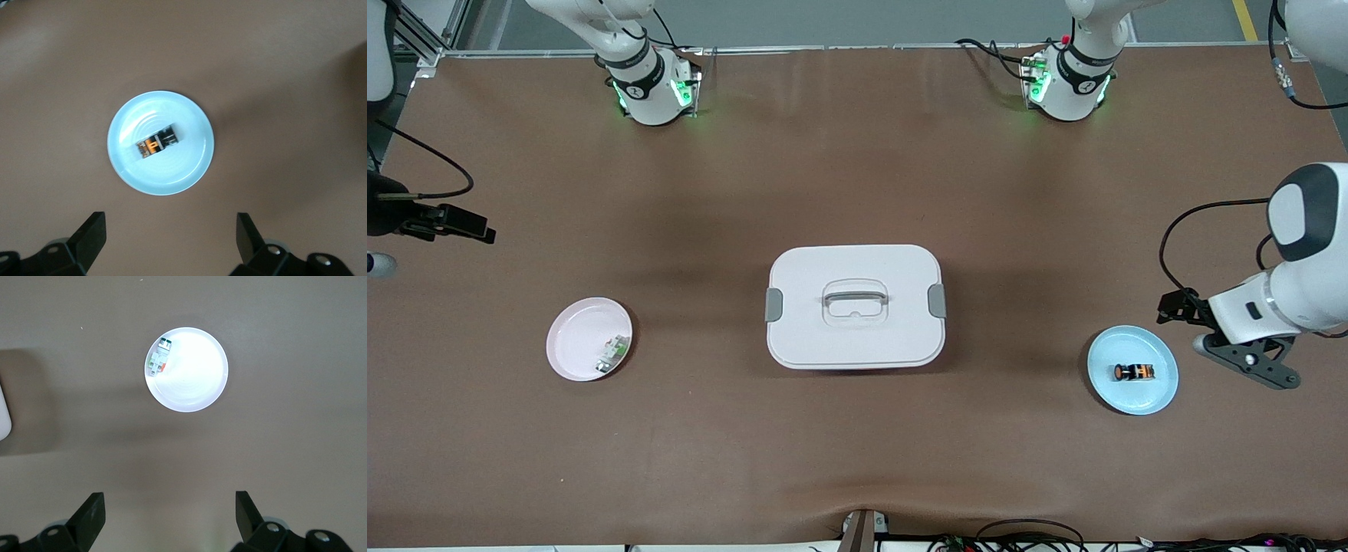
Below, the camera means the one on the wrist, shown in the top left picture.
Query: How much higher or lower than the tool line is the switch near (x=156, y=143), as seen by the wrist camera?
Result: 1.5in up.
Query: How far must you still advance to be level with the switch near (x=156, y=143)?
Result: 8.3in.
Query: With a tolerance of 0.4in, is the gripper pointed at the blue plate near (x=183, y=173)? Return a boolean.
Result: False
Query: gripper to the switch near (x=156, y=143): go left or go right?
Result: Left.
Query: How much further along its pointing direction must the tool tip go to reach the level of the blue plate near (x=183, y=173)?
Result: 9.7in.
